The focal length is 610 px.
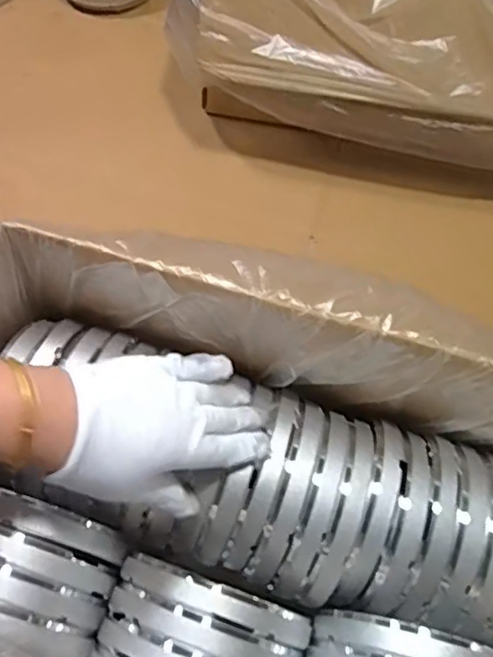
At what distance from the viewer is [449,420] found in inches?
17.61

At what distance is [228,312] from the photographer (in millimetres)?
420

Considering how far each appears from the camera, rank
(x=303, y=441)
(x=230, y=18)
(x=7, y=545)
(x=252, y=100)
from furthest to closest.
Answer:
(x=252, y=100), (x=230, y=18), (x=303, y=441), (x=7, y=545)

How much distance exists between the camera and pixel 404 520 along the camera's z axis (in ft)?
1.371

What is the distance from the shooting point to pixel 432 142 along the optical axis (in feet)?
2.043

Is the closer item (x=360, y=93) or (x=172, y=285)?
(x=172, y=285)

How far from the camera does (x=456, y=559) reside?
1.376 ft

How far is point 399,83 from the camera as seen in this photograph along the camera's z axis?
571 mm

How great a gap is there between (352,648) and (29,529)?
220mm

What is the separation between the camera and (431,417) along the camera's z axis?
45.6 centimetres

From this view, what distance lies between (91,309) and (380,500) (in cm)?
25.6

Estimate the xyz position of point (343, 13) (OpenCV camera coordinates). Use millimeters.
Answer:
(91, -297, 555)

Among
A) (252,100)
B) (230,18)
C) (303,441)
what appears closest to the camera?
(303,441)

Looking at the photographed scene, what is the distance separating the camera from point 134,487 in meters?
0.381

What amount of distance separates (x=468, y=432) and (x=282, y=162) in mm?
391

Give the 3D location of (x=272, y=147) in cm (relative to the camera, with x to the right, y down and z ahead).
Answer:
(3.0, -21.5, 70.7)

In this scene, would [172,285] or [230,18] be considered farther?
[230,18]

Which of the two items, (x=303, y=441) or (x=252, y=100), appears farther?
(x=252, y=100)

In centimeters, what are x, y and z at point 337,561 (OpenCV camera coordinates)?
(6.1, 15.6, 42.2)

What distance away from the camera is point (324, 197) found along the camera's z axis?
0.700m

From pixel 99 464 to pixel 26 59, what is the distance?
2.147 ft

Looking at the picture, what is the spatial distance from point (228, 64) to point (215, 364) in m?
0.328

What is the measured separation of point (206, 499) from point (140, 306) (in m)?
0.146
